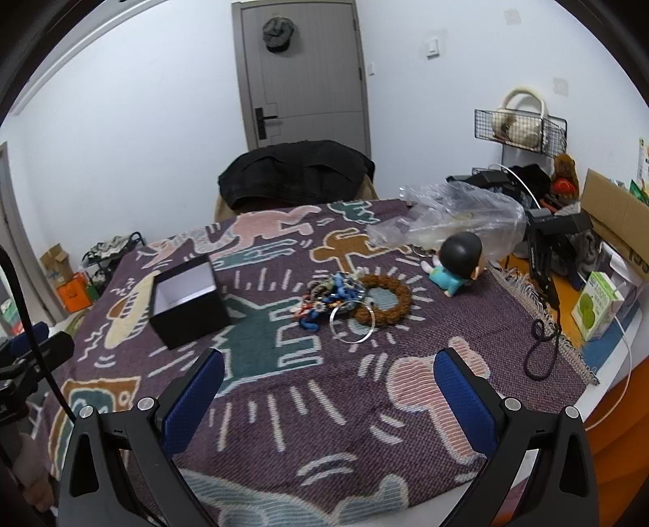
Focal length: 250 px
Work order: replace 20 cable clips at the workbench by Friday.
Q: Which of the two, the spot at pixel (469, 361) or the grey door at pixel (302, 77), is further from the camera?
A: the grey door at pixel (302, 77)
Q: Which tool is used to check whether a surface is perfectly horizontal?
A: A spirit level
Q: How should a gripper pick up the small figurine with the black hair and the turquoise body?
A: Grasp it gently around its body and lift it slowly so that it is not dropped or scratched.
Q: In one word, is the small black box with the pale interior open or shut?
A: Open
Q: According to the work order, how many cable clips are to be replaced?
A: 20 cable clips
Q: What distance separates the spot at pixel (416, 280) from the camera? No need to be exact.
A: 36 cm
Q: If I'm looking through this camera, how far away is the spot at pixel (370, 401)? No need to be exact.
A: 21 cm
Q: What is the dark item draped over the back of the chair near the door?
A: It is a black garment that appears to be a jacket.
